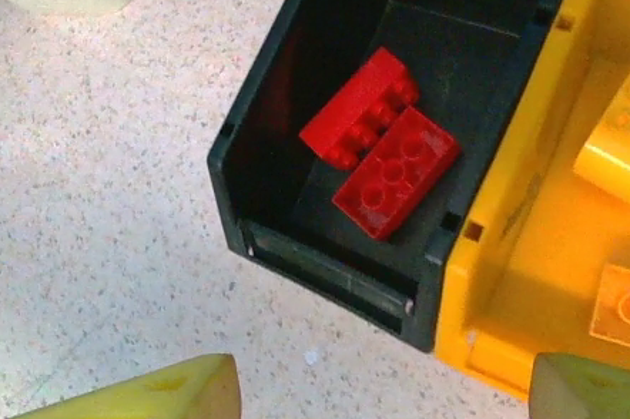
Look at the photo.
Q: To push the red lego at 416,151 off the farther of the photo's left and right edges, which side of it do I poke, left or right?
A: Right
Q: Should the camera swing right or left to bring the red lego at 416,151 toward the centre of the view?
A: Right
